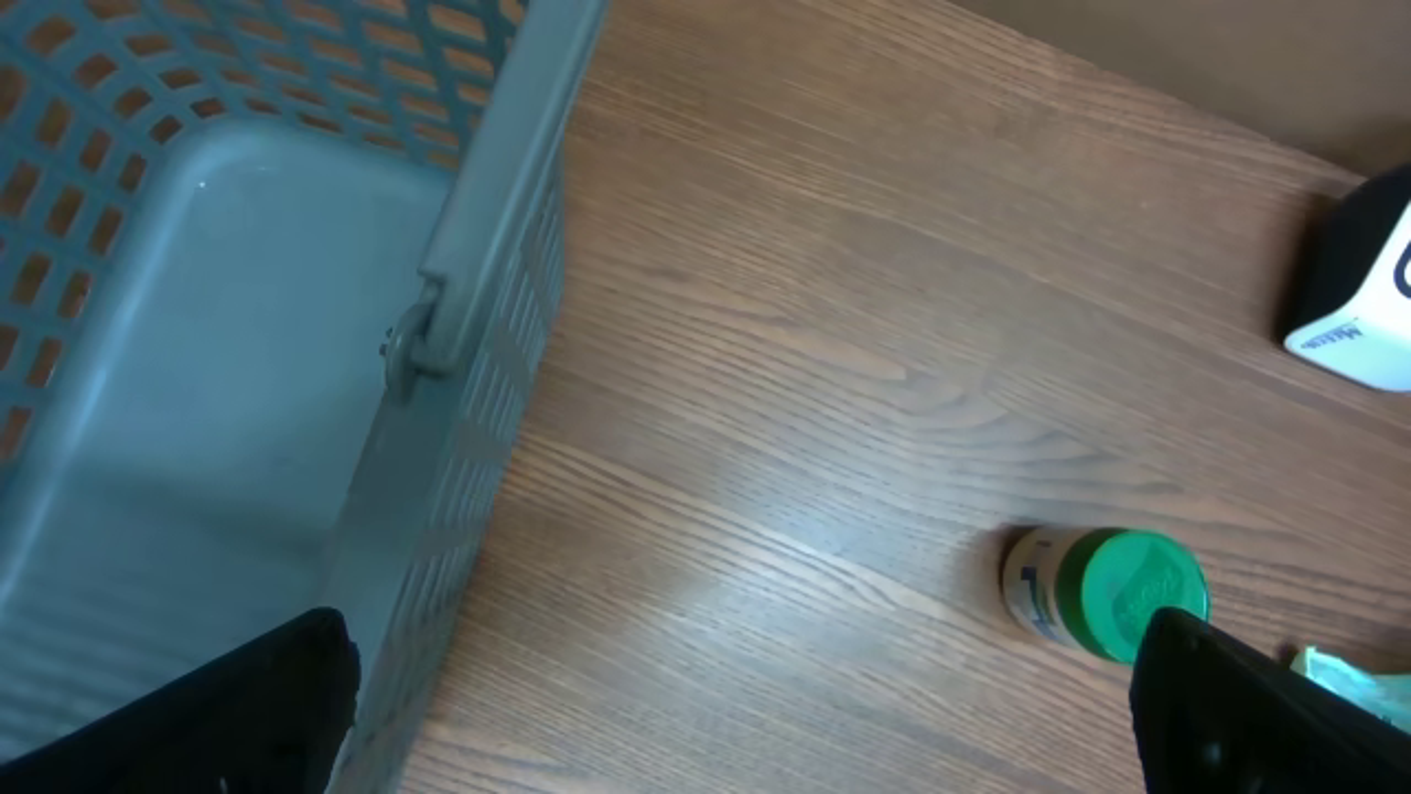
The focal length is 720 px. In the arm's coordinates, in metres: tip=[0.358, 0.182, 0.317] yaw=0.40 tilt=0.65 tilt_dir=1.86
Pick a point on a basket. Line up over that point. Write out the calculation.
Basket: at (497, 263)
Where the gripper would land: (657, 560)
Offset right in the image ≈ -0.041 m
Offset up in the image ≈ 0.070 m
Image right, in the arm's axes = (cos(yaw), sin(yaw)) = (cos(0.40), sin(0.40)) = (0.921, 0.389)
Image up, in the arm's axes = (-sin(yaw), cos(yaw)) = (-0.389, 0.921)
Move = offset right × image right + offset up × image up = -0.041 × (0.921, 0.389) + 0.070 × (-0.389, 0.921) = (-0.065, 0.049) m
New position = tip + move = (0.358, 0.182) + (-0.065, 0.049) = (0.293, 0.231) m
Length of the move = √((-0.065)² + 0.049²) = 0.081 m
Lined up already (within 0.02 m)? 0.081 ≥ 0.02, so no
